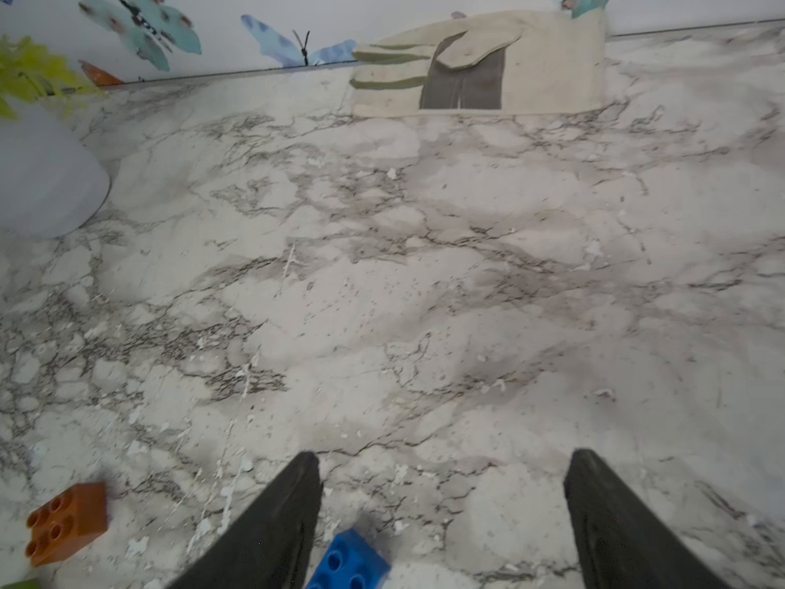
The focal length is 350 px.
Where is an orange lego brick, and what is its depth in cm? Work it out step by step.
Pixel: (68, 520)
Endpoints: (51, 500), (82, 547)
Apparent size = √((82 - 51)² + (547 - 500)²) = 56 px
Physical size ≈ 3.5 cm
Depth = focal length × physical size / apparent size = 350 × 3.5 / 56 = 21.9 cm
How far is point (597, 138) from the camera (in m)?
0.284
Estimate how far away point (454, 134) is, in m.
0.318
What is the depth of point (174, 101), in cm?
43.6
